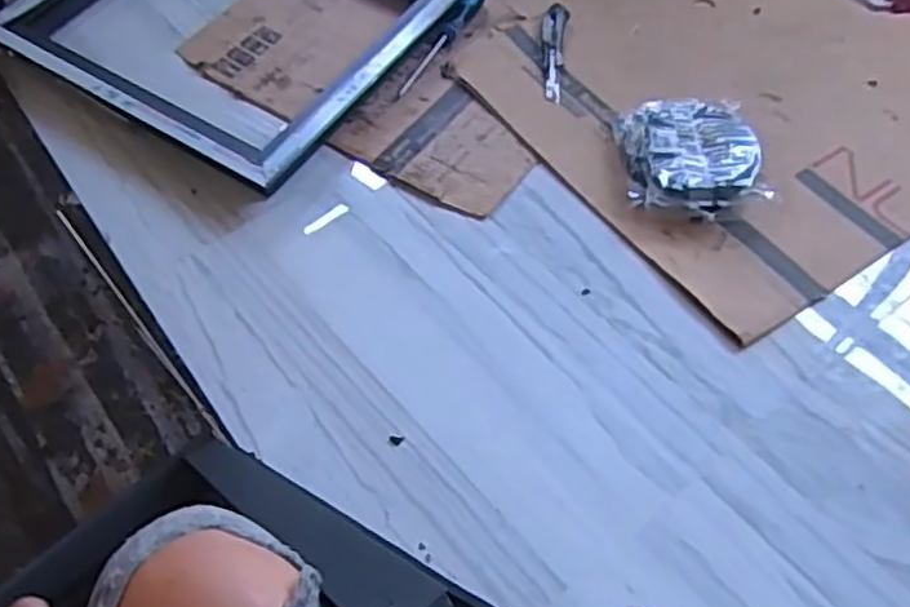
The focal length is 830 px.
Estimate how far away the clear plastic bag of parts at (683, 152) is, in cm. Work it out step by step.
Opposite edges: (619, 154), (763, 154)
True span parallel to the image plane ~ 18.8 cm
Span in pixels = 763 - 619 = 144 px
Distance from the camera = focal length * true span / span in pixels = 830 * 18.8 / 144 = 108.4 cm
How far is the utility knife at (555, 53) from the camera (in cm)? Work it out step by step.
Opposite edges: (557, 3), (547, 100)
True span parallel to the image plane ~ 14.4 cm
Span in pixels = sqrt((557 - 547)**2 + (100 - 3)**2) = 98 px
Distance from the camera = focal length * true span / span in pixels = 830 * 14.4 / 98 = 122.0 cm
